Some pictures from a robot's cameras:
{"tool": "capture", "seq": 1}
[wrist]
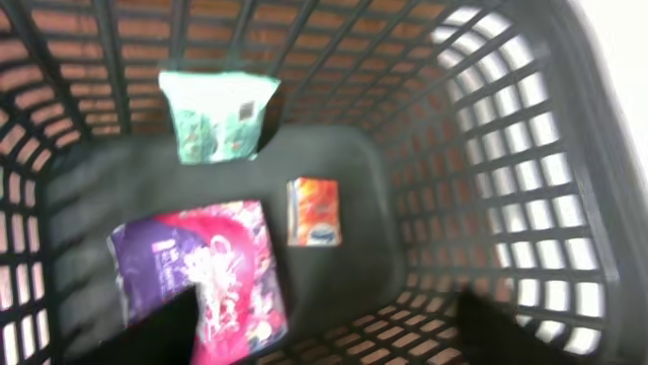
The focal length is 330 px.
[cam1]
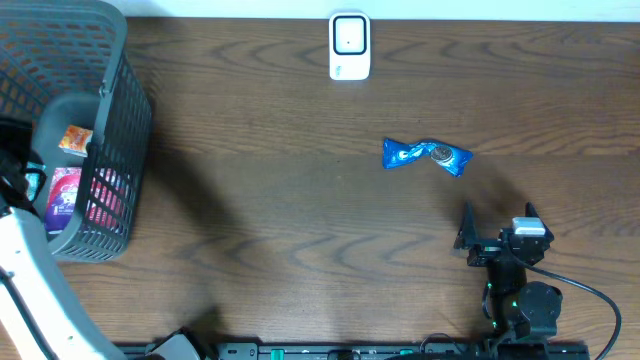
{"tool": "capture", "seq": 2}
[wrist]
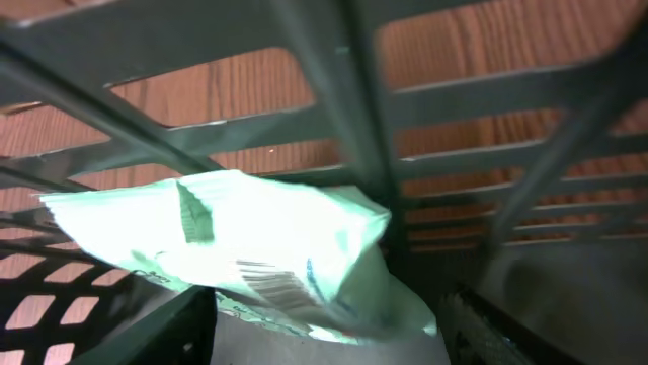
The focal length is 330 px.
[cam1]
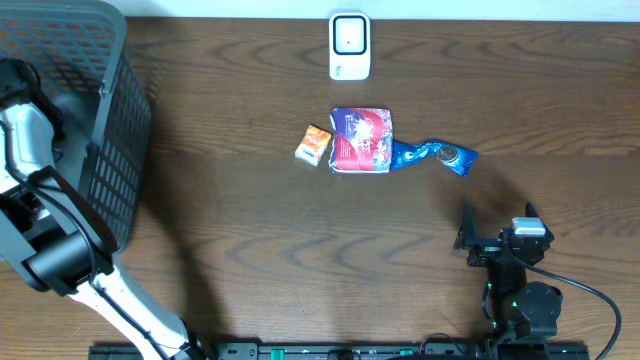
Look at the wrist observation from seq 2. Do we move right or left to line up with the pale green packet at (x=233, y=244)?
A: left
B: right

A: left

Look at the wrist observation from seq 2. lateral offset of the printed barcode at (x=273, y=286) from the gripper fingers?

Left: 0.009 m.

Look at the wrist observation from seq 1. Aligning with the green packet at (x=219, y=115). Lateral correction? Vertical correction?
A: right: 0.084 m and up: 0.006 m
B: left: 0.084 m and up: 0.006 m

B: left: 0.084 m and up: 0.006 m

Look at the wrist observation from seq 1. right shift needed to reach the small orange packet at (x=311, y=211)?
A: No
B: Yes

A: No

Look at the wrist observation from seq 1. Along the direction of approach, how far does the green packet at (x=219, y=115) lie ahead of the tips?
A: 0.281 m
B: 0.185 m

B: 0.185 m

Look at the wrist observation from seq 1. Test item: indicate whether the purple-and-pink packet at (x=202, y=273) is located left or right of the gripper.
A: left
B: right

A: left

